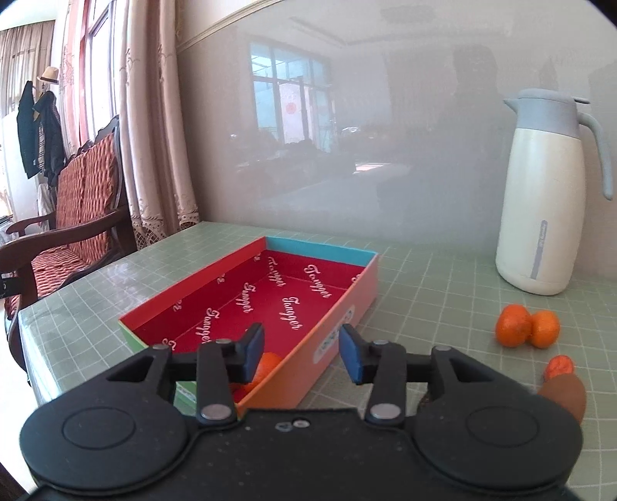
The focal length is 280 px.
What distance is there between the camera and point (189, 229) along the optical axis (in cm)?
67.2

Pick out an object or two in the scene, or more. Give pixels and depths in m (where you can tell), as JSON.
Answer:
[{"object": "red box", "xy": [270, 293], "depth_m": 0.365}, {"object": "white jug", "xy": [540, 200], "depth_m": 0.248}, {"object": "smaller orange fruit", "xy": [560, 366]}]

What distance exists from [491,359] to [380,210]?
1.133 feet

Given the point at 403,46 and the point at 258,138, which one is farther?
the point at 258,138

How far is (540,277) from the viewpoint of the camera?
26.9 centimetres

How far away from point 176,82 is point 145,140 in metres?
0.175

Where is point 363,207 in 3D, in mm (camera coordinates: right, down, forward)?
(114, -101, 520)

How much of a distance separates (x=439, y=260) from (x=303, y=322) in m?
0.242

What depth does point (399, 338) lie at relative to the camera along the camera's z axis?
26.6cm

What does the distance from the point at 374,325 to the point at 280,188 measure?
410 millimetres

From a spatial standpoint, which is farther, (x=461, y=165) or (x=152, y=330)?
(x=461, y=165)

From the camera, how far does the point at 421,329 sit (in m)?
0.273

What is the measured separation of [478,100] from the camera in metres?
0.332

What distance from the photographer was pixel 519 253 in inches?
11.43

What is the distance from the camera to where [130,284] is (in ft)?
1.372

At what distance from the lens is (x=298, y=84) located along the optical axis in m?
0.492

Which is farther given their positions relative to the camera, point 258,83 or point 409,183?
point 258,83

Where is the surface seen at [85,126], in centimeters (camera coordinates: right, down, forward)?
(-146.5, -92.0, 136.1)
